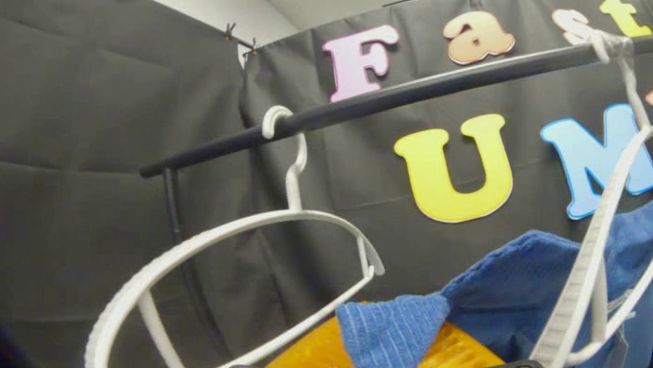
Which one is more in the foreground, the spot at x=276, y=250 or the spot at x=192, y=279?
spot at x=192, y=279
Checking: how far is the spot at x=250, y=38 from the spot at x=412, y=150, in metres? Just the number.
1.055
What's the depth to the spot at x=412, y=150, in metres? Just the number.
0.861
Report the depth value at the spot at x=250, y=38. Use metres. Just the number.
1.309
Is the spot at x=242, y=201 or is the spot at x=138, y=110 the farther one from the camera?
spot at x=242, y=201
